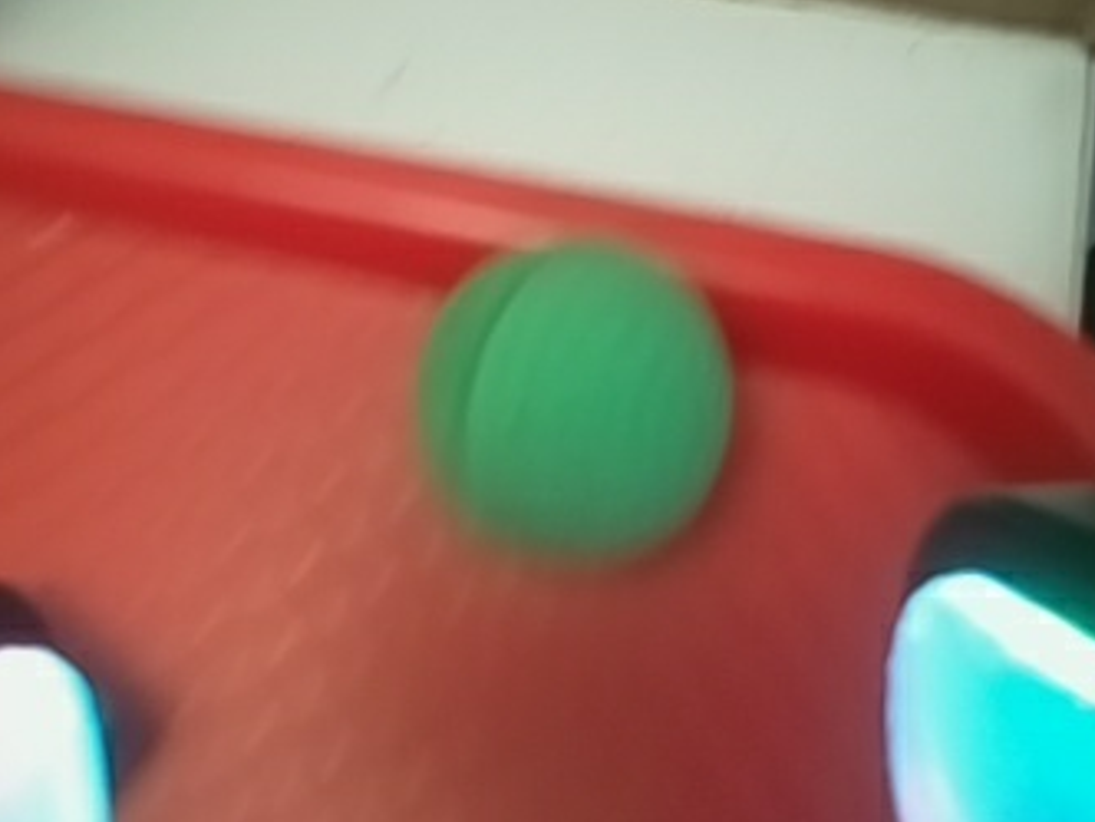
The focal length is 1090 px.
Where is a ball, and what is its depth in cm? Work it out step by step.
Location: (575, 384)
Endpoints: (575, 245), (575, 556)
Size in the image = 556 - 245 = 311 px
Actual size ≈ 3.8 cm
Distance from the camera = focal length * actual size / size in the image = 1090 * 3.8 / 311 = 13.3 cm
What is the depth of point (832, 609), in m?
0.151
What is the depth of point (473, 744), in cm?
14.9
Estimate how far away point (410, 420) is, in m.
0.163
